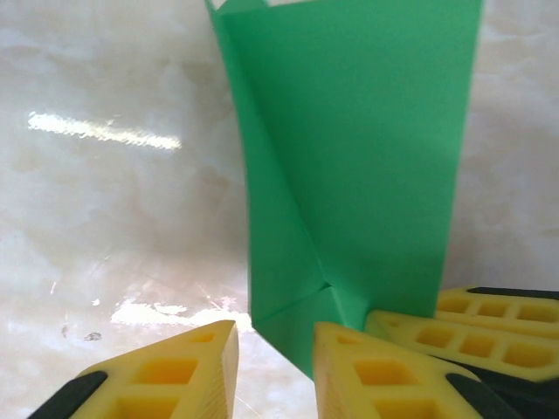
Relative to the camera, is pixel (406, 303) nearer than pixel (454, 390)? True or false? False
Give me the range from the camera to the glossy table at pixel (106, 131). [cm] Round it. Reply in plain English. Somewhere near 11 centimetres.
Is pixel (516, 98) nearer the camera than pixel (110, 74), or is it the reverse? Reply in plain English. Should be pixel (110, 74).
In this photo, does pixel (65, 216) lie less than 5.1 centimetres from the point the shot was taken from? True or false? False
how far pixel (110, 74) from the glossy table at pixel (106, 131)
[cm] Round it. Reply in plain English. 2 centimetres or so.
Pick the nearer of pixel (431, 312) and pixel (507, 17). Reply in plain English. That's pixel (431, 312).
